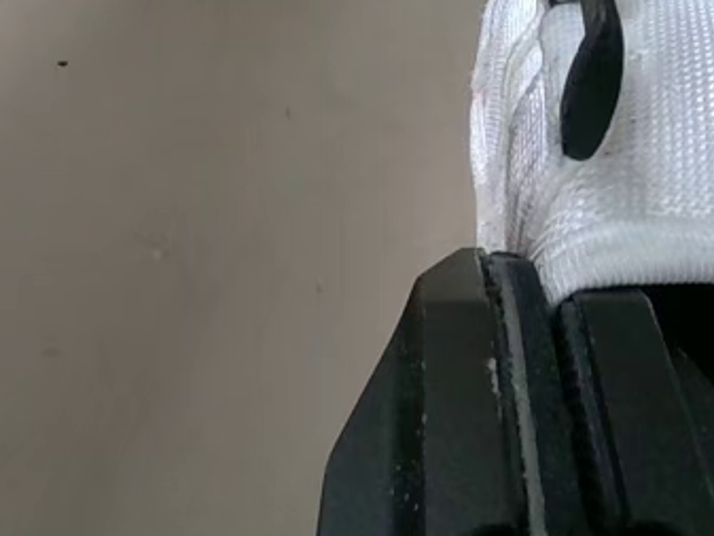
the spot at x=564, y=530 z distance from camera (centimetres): 6
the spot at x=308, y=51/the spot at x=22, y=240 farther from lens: spot at x=308, y=51
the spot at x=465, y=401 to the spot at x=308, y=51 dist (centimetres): 11
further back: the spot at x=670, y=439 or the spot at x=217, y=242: spot at x=217, y=242
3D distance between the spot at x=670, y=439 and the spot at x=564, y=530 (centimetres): 1
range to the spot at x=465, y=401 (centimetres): 6
